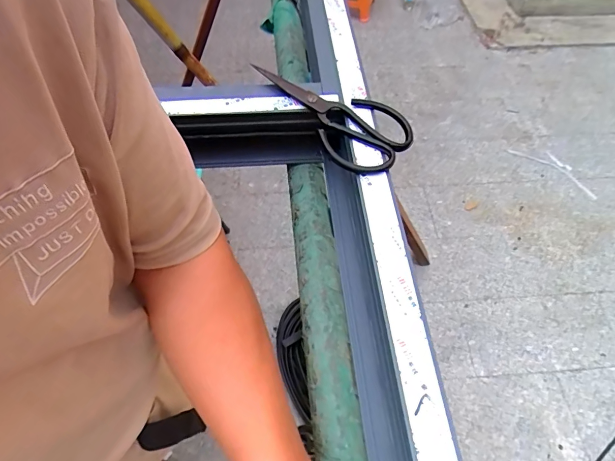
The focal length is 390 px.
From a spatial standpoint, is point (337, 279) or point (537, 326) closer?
point (337, 279)

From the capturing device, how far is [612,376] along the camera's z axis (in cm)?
147.0

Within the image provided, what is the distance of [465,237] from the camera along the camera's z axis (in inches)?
67.66

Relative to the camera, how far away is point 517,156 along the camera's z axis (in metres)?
2.02

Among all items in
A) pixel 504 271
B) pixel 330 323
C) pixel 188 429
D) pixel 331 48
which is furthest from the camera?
pixel 504 271

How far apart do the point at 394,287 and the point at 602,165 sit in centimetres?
221.7

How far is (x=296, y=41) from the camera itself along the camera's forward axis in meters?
0.70

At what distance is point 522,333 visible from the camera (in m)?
1.52

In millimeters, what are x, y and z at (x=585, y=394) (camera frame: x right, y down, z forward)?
(1014, 600, 1428)

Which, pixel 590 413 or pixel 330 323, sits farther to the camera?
pixel 590 413

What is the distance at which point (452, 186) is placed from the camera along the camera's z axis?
1814mm

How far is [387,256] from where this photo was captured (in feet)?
1.29

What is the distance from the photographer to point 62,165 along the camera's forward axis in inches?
8.20

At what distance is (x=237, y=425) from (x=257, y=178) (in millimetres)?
1629

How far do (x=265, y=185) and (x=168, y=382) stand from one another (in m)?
1.46

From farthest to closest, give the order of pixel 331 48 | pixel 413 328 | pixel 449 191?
1. pixel 449 191
2. pixel 331 48
3. pixel 413 328

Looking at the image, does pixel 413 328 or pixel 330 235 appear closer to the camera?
pixel 413 328

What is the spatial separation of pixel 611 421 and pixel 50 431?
1758mm

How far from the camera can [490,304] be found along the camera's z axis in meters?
1.57

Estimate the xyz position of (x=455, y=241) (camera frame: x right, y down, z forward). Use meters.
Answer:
(0.644, 0.047, 1.699)

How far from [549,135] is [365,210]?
6.981 ft

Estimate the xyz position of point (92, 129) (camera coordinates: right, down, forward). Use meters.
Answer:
(-0.123, -0.058, 0.223)

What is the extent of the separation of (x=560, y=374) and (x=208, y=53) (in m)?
2.56
